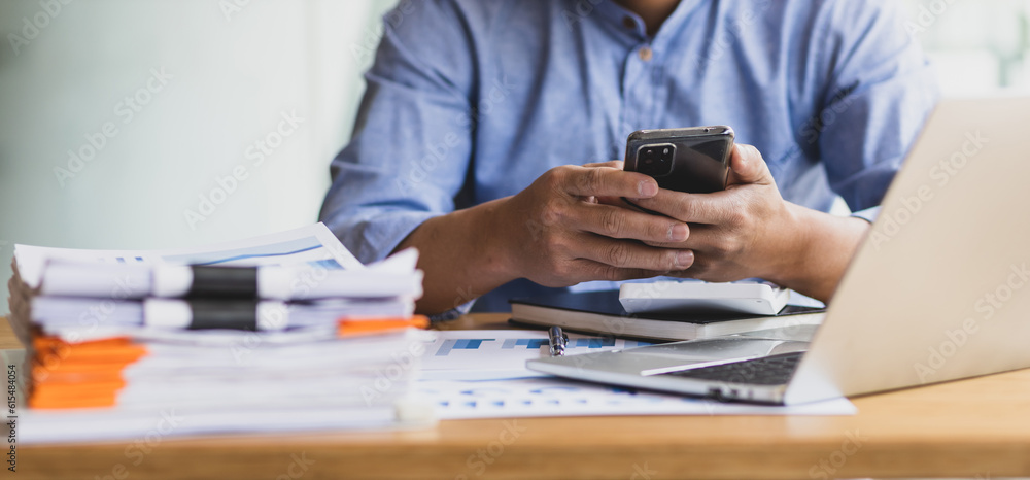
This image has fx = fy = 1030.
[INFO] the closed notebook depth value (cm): 81.3
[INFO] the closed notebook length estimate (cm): 25.0
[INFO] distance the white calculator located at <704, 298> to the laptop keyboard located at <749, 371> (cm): 18.5
